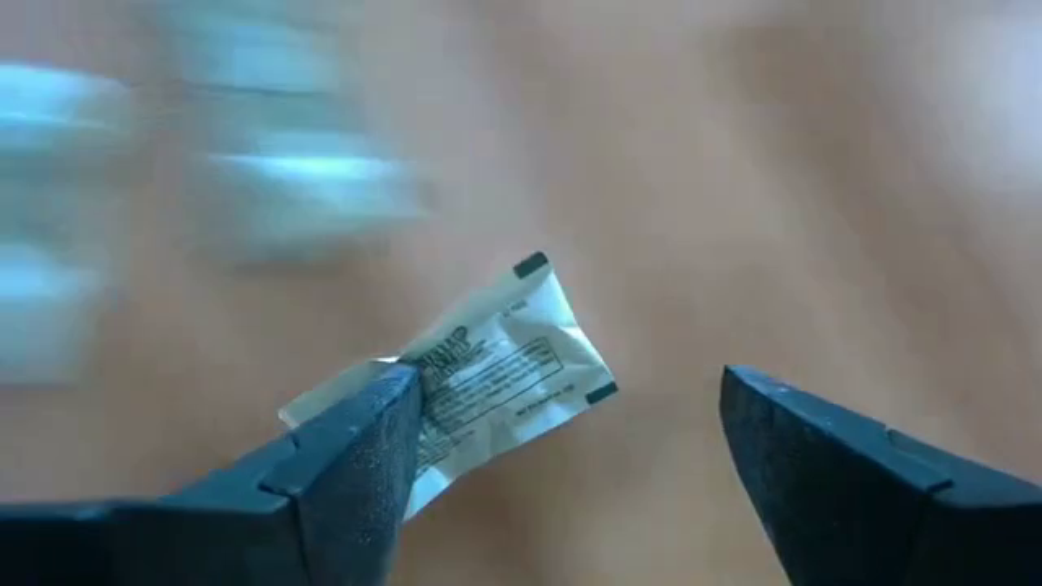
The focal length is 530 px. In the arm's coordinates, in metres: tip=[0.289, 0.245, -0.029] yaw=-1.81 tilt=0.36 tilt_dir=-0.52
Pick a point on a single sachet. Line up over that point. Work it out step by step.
Single sachet: pixel (495, 367)
Where the gripper would land: (579, 385)
Gap right in the image ≈ -0.018 m
Gap up in the image ≈ 0.006 m
Image right, in the arm's axes = (cos(yaw), sin(yaw)) = (cos(-1.81), sin(-1.81)) = (-0.237, -0.972)
Image up, in the arm's axes = (-sin(yaw), cos(yaw)) = (0.972, -0.237)
Move = gap right × image right + gap up × image up = -0.018 × (-0.237, -0.972) + 0.006 × (0.972, -0.237) = (0.010, 0.016) m
Goal = tip + move = (0.289, 0.245) + (0.010, 0.016) = (0.299, 0.261) m
Length of the move = √(0.010² + 0.016²) = 0.019 m
Already lined up (within 0.02 m)? 0.019 < 0.02, so yes
